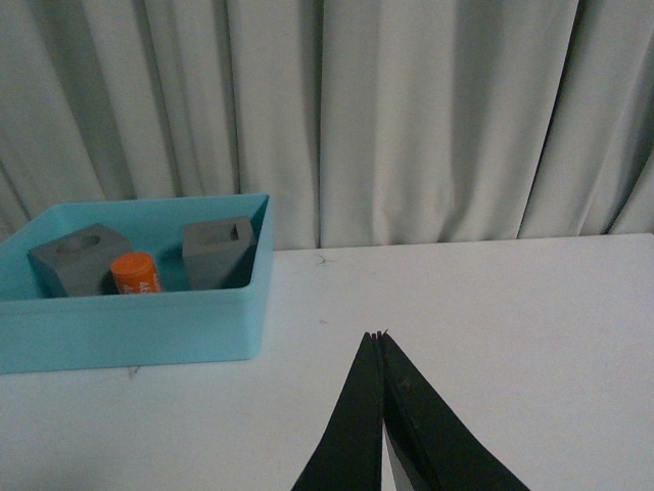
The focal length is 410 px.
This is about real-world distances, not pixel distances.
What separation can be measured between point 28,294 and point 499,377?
575mm

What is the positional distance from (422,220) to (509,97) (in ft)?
0.685

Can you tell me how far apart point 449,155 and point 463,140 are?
28mm

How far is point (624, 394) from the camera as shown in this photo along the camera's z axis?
40.6cm

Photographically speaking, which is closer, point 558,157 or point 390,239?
point 558,157

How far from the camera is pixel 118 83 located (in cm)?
49.0

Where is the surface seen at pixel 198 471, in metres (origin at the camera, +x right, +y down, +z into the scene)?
(-0.111, 0.190, 0.348)

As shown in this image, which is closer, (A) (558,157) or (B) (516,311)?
(B) (516,311)

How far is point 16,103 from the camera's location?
20.02 inches

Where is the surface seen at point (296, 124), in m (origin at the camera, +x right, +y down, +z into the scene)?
(-0.041, -0.168, 0.543)

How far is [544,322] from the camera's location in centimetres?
49.9

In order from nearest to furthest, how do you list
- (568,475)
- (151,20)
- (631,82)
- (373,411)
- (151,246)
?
(373,411) → (568,475) → (151,20) → (631,82) → (151,246)

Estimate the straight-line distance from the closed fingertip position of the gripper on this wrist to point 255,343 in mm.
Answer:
367

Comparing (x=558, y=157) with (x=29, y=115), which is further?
(x=558, y=157)

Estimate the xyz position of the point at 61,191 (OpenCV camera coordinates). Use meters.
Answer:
(-0.384, -0.085, 0.584)

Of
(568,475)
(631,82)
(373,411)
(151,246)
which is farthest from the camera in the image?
(151,246)

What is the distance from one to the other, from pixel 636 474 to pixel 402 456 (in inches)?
15.27

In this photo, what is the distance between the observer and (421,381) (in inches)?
3.16

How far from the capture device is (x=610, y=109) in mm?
532

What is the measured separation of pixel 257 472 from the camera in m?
0.346

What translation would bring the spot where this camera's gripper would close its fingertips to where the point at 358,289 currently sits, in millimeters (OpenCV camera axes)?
(35, 32, 463)

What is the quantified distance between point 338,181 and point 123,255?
0.977 feet

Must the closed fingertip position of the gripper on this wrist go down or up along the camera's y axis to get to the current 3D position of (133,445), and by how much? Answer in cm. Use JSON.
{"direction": "down", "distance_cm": 15.6}

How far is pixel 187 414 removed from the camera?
396 millimetres

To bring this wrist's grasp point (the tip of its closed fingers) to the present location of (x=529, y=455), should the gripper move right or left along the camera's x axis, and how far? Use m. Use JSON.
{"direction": "right", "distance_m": 0.170}

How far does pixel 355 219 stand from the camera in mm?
626

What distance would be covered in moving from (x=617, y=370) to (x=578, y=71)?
36.1cm
